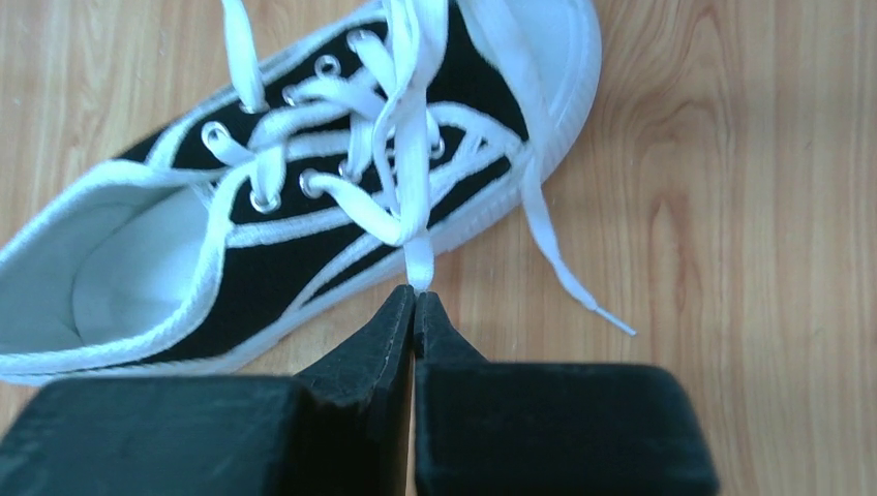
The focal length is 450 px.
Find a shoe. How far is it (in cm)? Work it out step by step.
Position in the image: (372, 142)
Opposite edges: (50, 203), (567, 151)
Apparent size = √((567 − 50)² + (203 − 151)²) = 520 px
Real size ≈ 17.6 cm
Distance = focal length × real size / apparent size = 450 × 17.6 / 520 = 15.2 cm
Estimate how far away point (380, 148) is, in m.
0.143
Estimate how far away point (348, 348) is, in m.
0.095
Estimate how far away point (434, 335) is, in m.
0.101
